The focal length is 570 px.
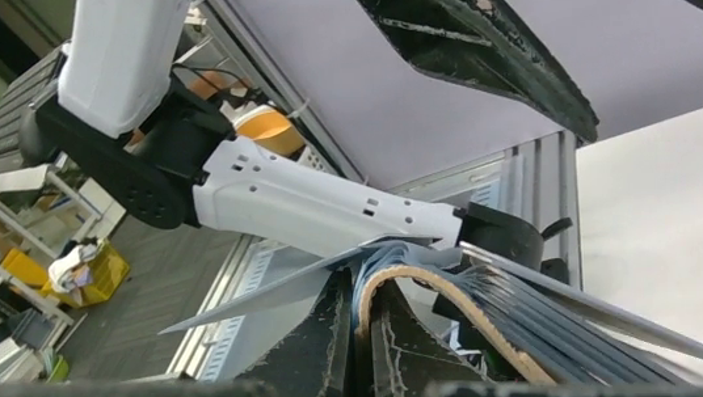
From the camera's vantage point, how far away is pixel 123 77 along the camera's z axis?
0.36 meters

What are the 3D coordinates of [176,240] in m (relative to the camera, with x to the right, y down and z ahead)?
(-1.048, 0.254, 3.428)

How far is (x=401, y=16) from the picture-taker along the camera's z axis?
7.18 inches

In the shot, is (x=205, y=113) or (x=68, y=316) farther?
(x=68, y=316)

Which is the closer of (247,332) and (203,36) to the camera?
(203,36)

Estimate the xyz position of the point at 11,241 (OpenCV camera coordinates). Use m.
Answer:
(-2.369, 0.304, 3.990)

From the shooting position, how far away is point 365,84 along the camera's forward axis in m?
0.71

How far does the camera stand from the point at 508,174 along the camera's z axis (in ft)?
2.24

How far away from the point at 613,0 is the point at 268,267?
1.886 ft

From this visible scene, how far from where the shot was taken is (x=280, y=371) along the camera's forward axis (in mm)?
81

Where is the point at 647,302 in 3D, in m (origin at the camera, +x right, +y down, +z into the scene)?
(0.243, 0.085, 0.455)

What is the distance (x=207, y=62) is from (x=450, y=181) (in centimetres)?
34.1

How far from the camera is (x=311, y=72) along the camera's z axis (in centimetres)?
72.3

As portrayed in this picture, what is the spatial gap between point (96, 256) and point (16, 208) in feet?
4.03

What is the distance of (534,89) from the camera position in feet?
0.49

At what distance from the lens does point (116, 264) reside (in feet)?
11.26

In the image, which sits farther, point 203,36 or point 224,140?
point 203,36

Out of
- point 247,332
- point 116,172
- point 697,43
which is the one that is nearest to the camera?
point 116,172

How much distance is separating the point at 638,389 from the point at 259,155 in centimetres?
41.2

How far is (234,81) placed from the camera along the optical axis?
2.377 feet

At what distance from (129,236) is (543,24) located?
3872mm

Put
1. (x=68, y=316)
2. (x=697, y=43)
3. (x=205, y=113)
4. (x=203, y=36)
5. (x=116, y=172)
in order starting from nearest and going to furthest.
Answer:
(x=116, y=172) → (x=205, y=113) → (x=697, y=43) → (x=203, y=36) → (x=68, y=316)

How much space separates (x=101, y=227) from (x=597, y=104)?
418.0 cm
